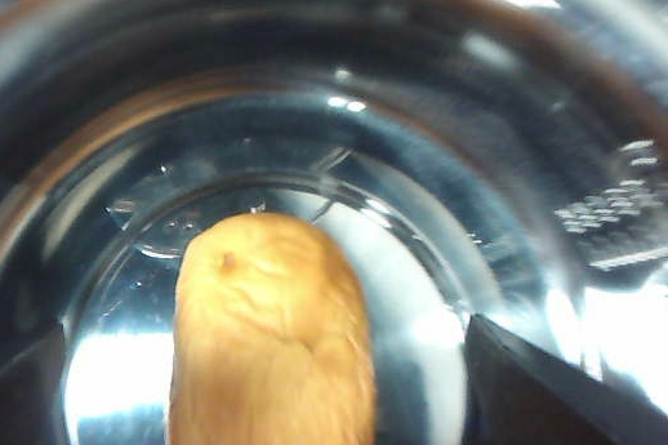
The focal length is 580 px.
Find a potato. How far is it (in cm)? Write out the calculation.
Pixel: (274, 403)
Endpoints: (176, 359), (370, 359)
Apparent size = 370 - 176 = 194 px
Actual size ≈ 4.5 cm
Distance = focal length · actual size / apparent size = 580 · 4.5 / 194 = 13.5 cm
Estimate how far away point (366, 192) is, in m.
0.189
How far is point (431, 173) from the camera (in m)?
0.174
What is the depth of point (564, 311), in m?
0.153
